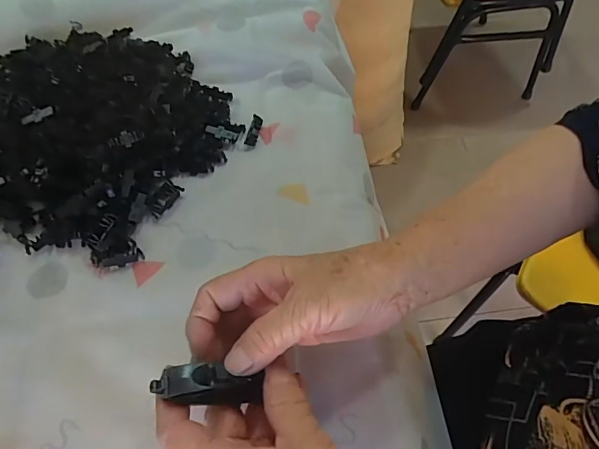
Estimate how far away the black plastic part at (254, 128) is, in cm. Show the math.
Opposite edges: (258, 116), (248, 146)
Real size ~ 3.2 cm
Size in pixels = sqrt((258 - 248)**2 + (146 - 116)**2) = 32 px
Focal length ~ 440 px
Distance = focal length * real size / size in pixels = 440 * 3.2 / 32 = 44.0 cm
